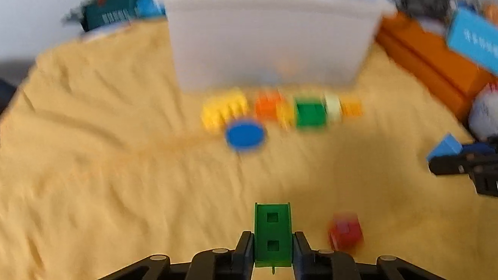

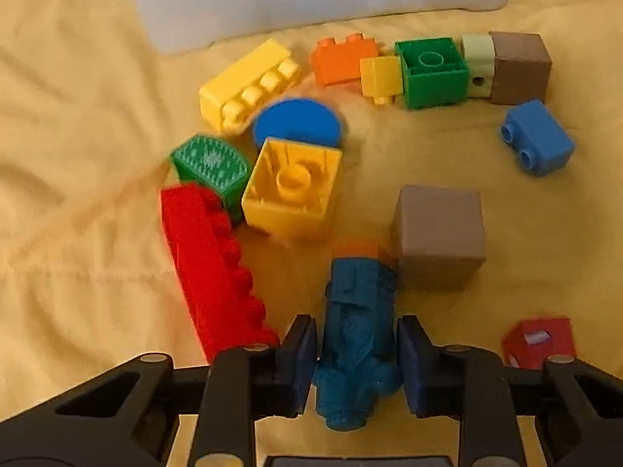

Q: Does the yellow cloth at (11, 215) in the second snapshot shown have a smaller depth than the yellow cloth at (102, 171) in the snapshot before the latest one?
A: yes
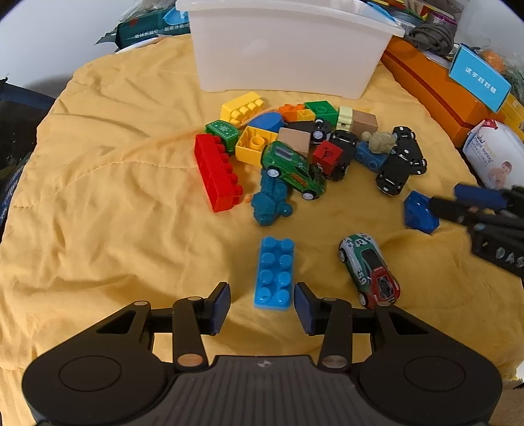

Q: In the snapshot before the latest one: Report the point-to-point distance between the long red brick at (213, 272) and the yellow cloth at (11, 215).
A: approximately 4.7 inches
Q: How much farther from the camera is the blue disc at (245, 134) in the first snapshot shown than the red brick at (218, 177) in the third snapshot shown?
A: 3.5 inches
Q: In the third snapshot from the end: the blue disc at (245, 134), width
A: approximately 1.6 inches
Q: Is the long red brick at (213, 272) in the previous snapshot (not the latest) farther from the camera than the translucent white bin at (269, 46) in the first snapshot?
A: no
